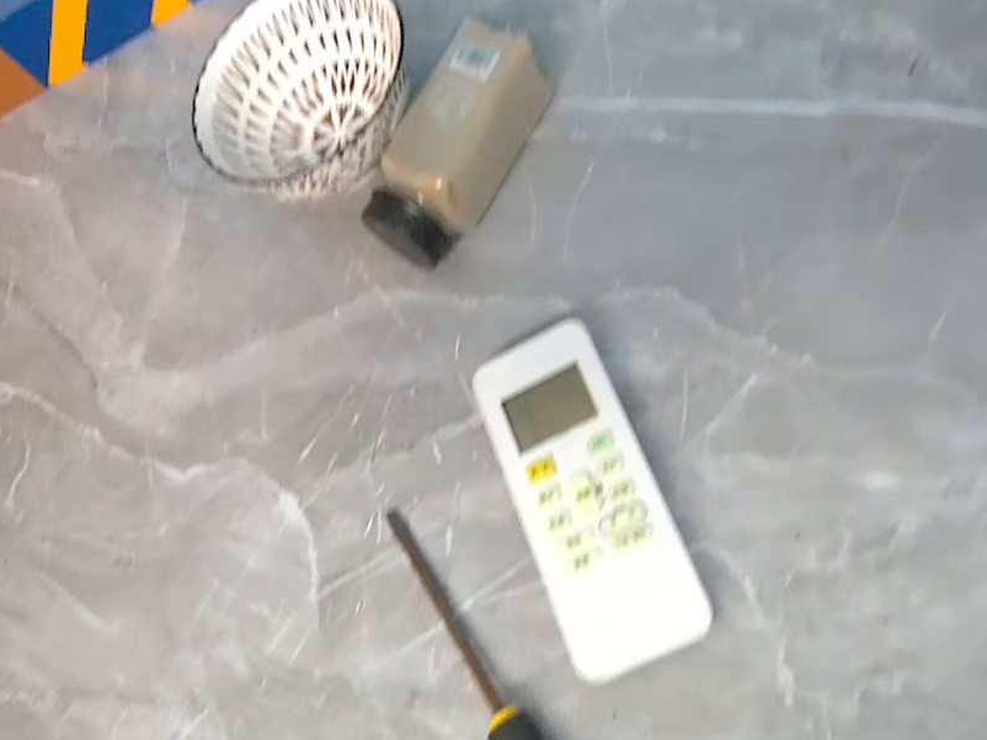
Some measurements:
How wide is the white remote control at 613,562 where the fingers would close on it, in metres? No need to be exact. 0.05 metres
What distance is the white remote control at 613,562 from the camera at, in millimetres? 316 millimetres
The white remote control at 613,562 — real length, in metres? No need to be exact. 0.13 metres
